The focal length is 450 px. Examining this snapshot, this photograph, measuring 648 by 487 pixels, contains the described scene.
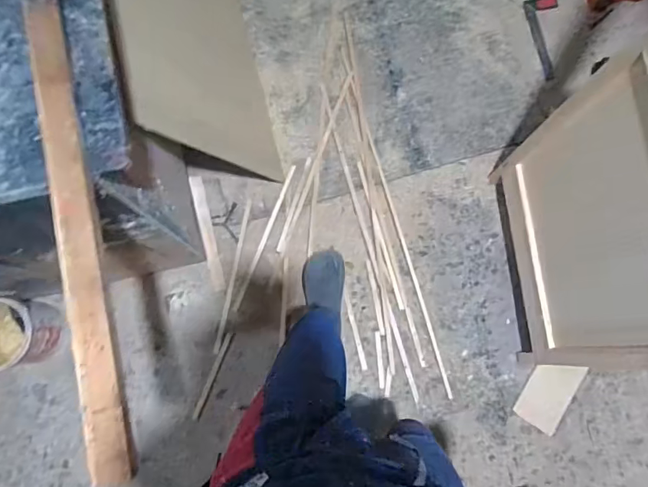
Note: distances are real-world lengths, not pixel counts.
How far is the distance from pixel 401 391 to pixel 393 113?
887mm

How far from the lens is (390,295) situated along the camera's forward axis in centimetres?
140.3

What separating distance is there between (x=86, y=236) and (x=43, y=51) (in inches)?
11.03

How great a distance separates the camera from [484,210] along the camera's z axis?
1465 mm

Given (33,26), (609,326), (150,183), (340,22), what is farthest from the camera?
(340,22)

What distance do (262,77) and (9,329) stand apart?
107.2 cm

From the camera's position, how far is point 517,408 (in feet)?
4.419

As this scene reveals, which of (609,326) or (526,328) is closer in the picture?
(609,326)

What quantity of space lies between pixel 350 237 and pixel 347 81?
0.521 m

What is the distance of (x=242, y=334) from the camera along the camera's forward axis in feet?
4.500

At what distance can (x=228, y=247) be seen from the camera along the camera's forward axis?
1.392 m

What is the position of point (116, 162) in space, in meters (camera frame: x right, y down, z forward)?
(-0.287, -0.112, 0.630)

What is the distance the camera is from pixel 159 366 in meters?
1.338

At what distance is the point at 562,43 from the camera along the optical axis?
1.605 meters

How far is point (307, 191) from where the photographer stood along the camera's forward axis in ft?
4.740

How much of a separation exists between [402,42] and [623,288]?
1060 mm

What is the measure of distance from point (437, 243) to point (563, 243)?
38.5 cm

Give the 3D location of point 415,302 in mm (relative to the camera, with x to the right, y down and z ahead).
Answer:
(282, 182, 1397)

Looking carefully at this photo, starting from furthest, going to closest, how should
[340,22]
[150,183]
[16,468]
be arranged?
[340,22] → [16,468] → [150,183]

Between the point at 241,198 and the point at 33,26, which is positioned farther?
the point at 241,198

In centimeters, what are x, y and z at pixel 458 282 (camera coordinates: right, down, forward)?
(42.7, 12.4, 143.8)

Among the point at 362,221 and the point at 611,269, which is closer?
the point at 611,269

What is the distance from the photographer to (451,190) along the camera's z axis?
147.9cm
